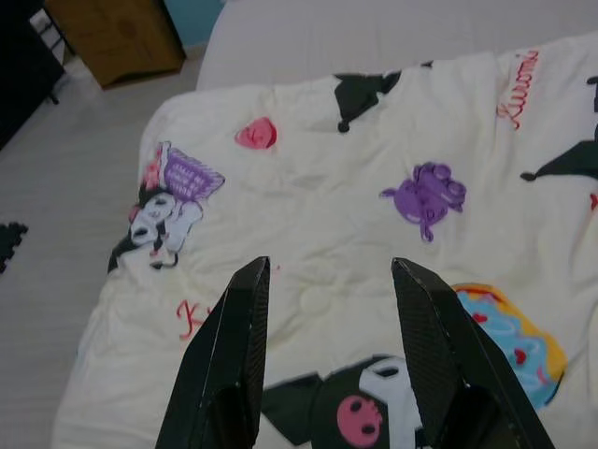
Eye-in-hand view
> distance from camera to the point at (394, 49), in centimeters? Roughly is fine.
76
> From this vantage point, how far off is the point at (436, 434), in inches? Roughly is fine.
3
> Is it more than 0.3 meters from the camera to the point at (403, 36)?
yes
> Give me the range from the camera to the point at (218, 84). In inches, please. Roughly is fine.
31
